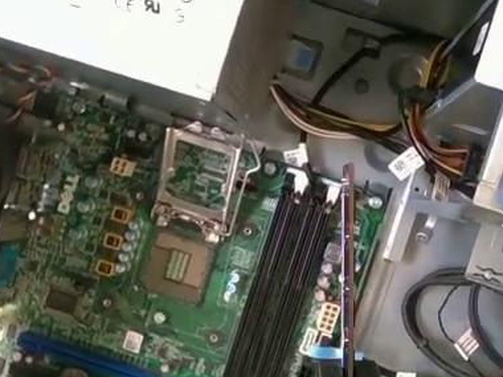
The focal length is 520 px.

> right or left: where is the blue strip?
left
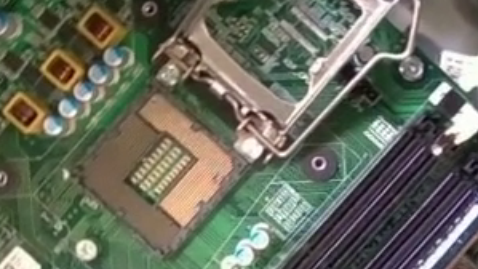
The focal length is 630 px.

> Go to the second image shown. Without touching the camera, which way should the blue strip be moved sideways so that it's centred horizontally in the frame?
left
